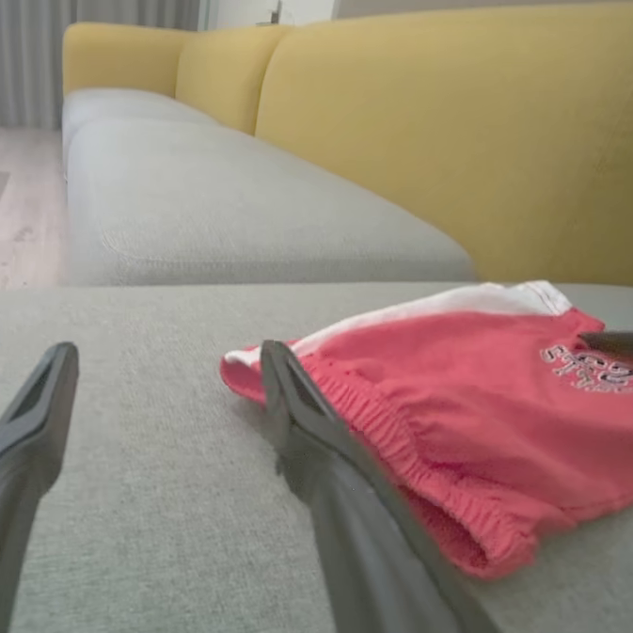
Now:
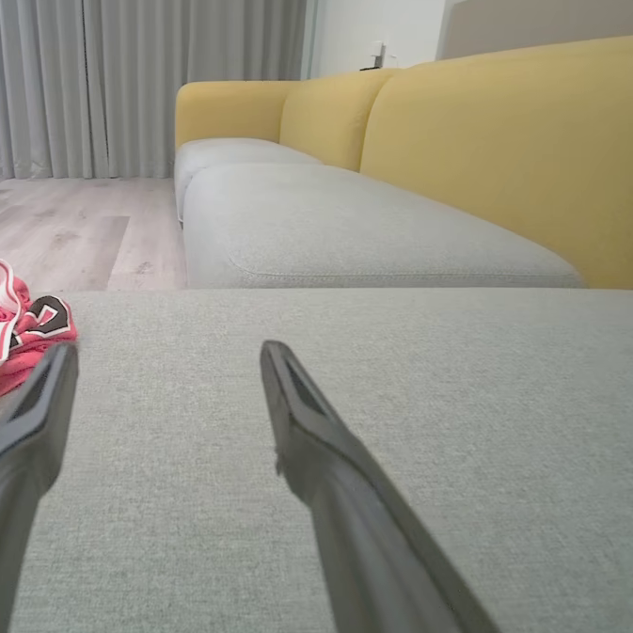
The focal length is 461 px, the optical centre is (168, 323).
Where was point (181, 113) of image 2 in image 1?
[68, 56]
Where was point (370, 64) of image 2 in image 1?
[266, 19]
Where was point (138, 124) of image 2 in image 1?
[22, 66]
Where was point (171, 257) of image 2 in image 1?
[56, 221]
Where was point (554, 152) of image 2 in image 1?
[449, 127]
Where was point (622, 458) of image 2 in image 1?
[591, 585]
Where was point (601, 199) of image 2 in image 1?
[494, 180]
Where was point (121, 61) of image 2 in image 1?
out of view
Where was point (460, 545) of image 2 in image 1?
out of view
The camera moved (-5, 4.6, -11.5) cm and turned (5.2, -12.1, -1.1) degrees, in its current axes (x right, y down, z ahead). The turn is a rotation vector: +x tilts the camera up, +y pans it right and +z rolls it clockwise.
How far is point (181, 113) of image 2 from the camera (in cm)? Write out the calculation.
Same point in image 1: (68, 56)
Lens distortion: small
Corrected for the turn = (68, 56) rotated by (-5.2, 12.1, 1.1) degrees = (174, 113)
Disparity in x = 174 - 181 = -7 px, too small to triangulate
Depth ≈ 279.1 cm
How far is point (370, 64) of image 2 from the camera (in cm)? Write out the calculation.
Same point in image 1: (266, 19)
Lens distortion: small
Corrected for the turn = (266, 19) rotated by (-5.2, 12.1, 1.1) degrees = (371, 60)
Disparity in y = 60 - 64 = -4 px, too small to triangulate
Depth ≈ 222.6 cm
